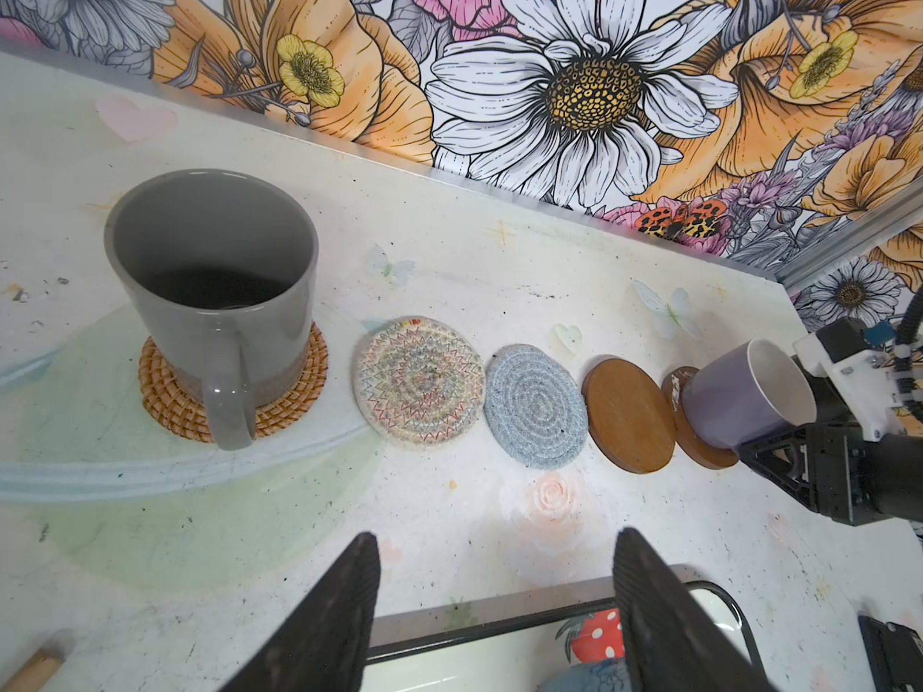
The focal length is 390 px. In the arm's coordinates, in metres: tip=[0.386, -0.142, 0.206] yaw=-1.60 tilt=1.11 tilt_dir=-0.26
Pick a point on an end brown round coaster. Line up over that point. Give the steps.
End brown round coaster: at (176, 412)
Spot straight below the gripper: (365, 595)
Error right in the picture ≈ -0.130 m
Error up in the picture ≈ 0.088 m
Picture right, in the arm's axes = (cos(yaw), sin(yaw)) = (cos(-1.60), sin(-1.60)) = (-0.029, -1.000)
Picture up, in the arm's axes = (-sin(yaw), cos(yaw)) = (1.000, -0.029)
Move = error right · picture right + error up · picture up = -0.130 · (-0.029, -1.000) + 0.088 · (1.000, -0.029) = (0.092, 0.127) m
Goal = tip + move = (0.386, -0.142) + (0.092, 0.127) = (0.478, -0.015) m
Distance to move = √(0.092² + 0.127²) = 0.157 m
Lined up already (within 0.02 m)? 0.157 ≥ 0.02, so no
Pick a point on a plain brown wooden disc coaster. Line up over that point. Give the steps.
Plain brown wooden disc coaster: at (630, 419)
Spot straight below the gripper: (365, 595)
Error right in the picture ≈ 0.228 m
Error up in the picture ≈ 0.140 m
Picture right, in the arm's axes = (cos(yaw), sin(yaw)) = (cos(-1.60), sin(-1.60)) = (-0.029, -1.000)
Picture up, in the arm's axes = (-sin(yaw), cos(yaw)) = (1.000, -0.029)
Move = error right · picture right + error up · picture up = 0.228 · (-0.029, -1.000) + 0.140 · (1.000, -0.029) = (0.133, -0.232) m
Goal = tip + move = (0.386, -0.142) + (0.133, -0.232) = (0.519, -0.374) m
Distance to move = √(0.133² + (-0.232)²) = 0.267 m
Lined up already (within 0.02 m)? 0.267 ≥ 0.02, so no
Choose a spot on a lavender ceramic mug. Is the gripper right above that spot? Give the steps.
Lavender ceramic mug: at (746, 397)
Spot straight below the gripper: (365, 595)
Error right in the picture ≈ 0.302 m
Error up in the picture ≈ 0.143 m
Picture right, in the arm's axes = (cos(yaw), sin(yaw)) = (cos(-1.60), sin(-1.60)) = (-0.029, -1.000)
Picture up, in the arm's axes = (-sin(yaw), cos(yaw)) = (1.000, -0.029)
Move = error right · picture right + error up · picture up = 0.302 · (-0.029, -1.000) + 0.143 · (1.000, -0.029) = (0.134, -0.306) m
Goal = tip + move = (0.386, -0.142) + (0.134, -0.306) = (0.520, -0.448) m
Distance to move = √(0.134² + (-0.306)²) = 0.334 m
Lined up (within 0.02 m)? 0.334 ≥ 0.02, so no
